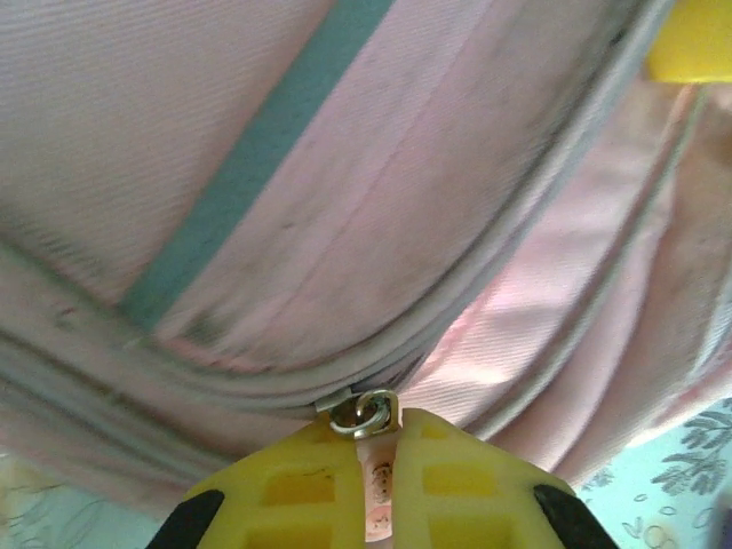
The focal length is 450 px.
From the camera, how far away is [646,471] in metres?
0.186

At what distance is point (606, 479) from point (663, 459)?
0.028 metres

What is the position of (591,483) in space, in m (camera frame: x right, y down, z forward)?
(0.092, 0.087, 0.184)

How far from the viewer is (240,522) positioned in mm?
59

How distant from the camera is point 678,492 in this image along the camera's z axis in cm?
18.5

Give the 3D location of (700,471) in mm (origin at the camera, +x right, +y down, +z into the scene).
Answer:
(141, 84, 188)

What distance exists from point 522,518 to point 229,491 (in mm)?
41

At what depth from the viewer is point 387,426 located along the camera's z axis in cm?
8.1

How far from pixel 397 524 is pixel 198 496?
29 millimetres

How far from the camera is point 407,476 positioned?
0.067 metres

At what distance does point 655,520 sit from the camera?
7.13 inches

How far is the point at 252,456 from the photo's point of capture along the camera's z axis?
0.242ft

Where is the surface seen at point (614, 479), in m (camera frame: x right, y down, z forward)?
(0.102, 0.086, 0.185)

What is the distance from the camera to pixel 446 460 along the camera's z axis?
0.236 feet

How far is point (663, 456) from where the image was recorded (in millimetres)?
189

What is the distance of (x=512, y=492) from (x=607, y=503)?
0.156 metres
